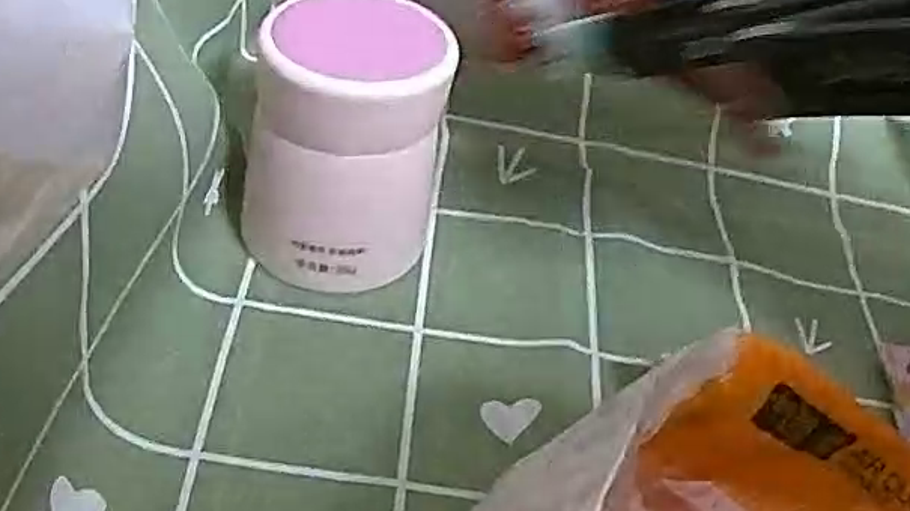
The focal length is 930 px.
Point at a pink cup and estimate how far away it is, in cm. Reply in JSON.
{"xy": [352, 66], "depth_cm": 20.3}
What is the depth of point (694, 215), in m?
0.298
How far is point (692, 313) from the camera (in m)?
0.268
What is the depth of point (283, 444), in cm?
20.7
